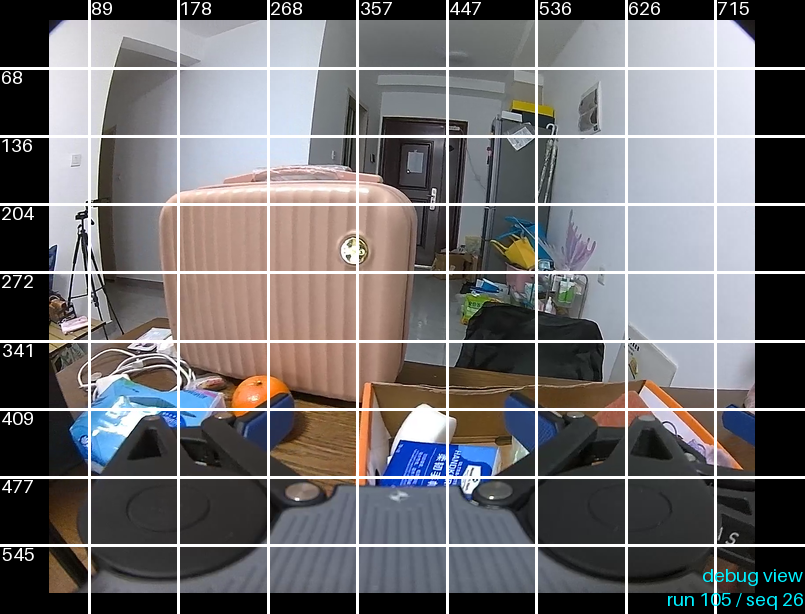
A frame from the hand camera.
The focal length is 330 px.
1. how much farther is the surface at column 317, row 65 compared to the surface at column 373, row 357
1.68 meters
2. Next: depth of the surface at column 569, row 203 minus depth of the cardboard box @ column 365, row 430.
1.89 meters
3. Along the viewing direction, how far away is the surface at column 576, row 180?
1.93 meters
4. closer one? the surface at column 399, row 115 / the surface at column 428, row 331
the surface at column 428, row 331
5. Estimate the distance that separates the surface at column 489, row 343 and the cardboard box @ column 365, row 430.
0.95 meters
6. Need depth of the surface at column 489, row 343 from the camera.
1.11 meters
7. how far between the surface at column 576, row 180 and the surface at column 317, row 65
2.16 meters
